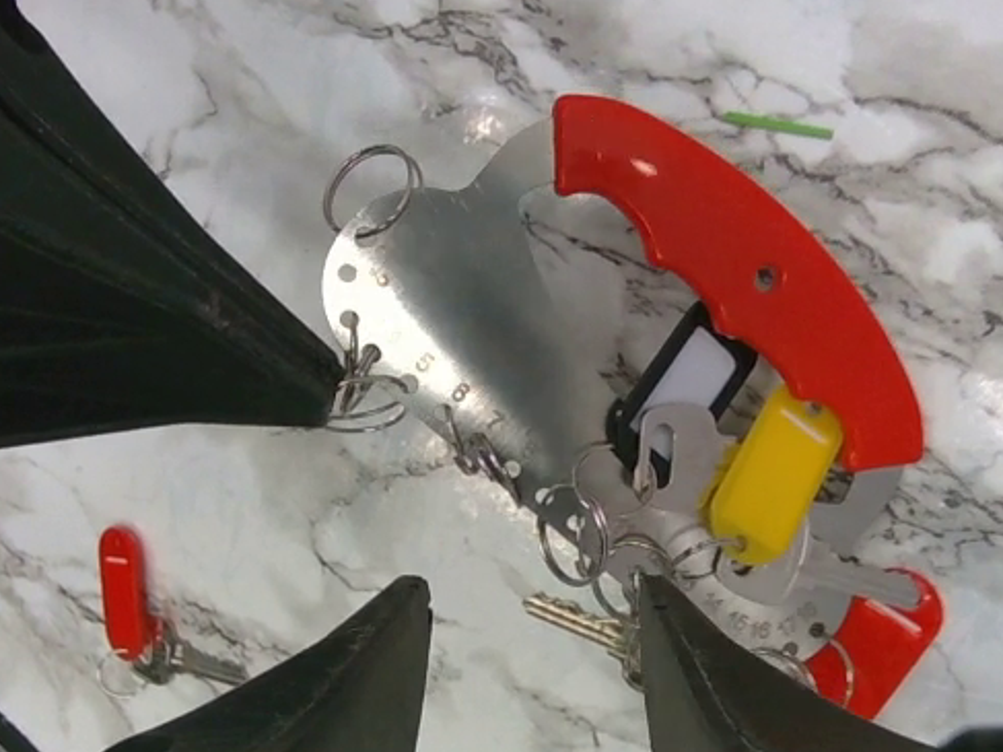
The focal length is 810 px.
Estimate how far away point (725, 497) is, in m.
0.186
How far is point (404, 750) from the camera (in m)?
0.123
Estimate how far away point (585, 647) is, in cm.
23.5
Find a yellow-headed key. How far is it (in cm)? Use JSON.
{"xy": [761, 499], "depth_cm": 18.6}
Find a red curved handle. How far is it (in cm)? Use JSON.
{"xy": [711, 227], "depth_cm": 17.5}
